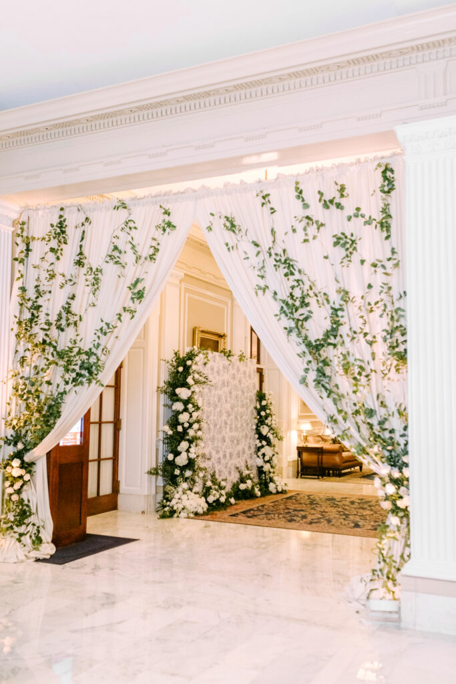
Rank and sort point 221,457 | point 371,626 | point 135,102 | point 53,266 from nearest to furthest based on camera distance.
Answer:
point 371,626, point 135,102, point 53,266, point 221,457

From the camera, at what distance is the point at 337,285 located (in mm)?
4117

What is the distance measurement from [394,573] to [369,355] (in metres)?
1.34

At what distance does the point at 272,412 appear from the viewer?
924cm

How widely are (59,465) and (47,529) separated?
0.58 meters

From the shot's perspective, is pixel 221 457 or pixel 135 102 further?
pixel 221 457

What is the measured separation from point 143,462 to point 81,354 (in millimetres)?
2726

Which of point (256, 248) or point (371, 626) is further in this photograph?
point (256, 248)

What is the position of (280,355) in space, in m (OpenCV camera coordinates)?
(0.36, 0.10, 4.29)

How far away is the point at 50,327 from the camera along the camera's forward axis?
16.9 feet

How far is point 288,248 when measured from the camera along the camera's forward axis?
4.31m

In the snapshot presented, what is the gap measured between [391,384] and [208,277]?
5.11 metres

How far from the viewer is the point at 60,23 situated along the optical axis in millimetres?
3756

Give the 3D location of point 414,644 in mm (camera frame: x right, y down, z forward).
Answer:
(980, 1594, 3234)

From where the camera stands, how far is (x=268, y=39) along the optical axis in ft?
13.0

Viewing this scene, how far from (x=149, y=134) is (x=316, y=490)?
21.0 feet

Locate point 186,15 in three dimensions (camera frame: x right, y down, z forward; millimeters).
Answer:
(-247, -1944, 3662)

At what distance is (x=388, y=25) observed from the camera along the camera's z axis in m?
3.65

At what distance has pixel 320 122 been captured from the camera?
4047 mm

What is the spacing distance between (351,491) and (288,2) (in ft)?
23.8

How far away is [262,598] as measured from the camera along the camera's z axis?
409 centimetres

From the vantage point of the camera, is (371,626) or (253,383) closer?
(371,626)

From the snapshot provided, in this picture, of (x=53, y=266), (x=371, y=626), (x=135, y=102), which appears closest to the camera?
(x=371, y=626)
